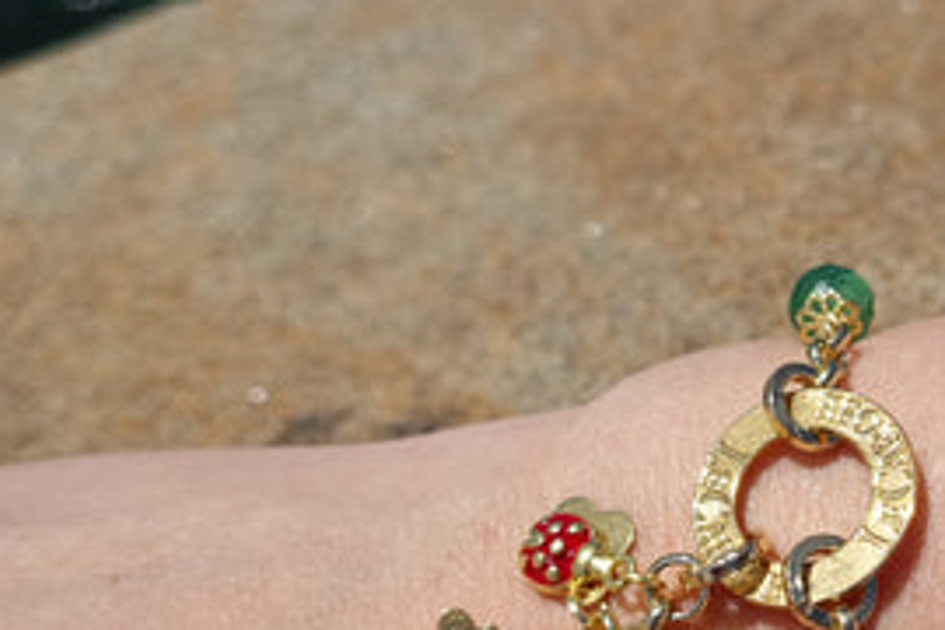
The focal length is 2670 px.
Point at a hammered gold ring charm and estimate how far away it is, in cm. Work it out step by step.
Location: (873, 523)
Opposite edges: (698, 547), (911, 449)
Span in the image = sqrt((911 - 698)^2 + (547 - 449)^2) = 234 px
Physical span ≈ 2.1 cm
Distance = focal length * physical span / span in the image = 2670 * 2.1 / 234 = 24.0 cm
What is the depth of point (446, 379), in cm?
31.8
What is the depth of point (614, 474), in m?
0.247
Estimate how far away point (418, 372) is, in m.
0.320
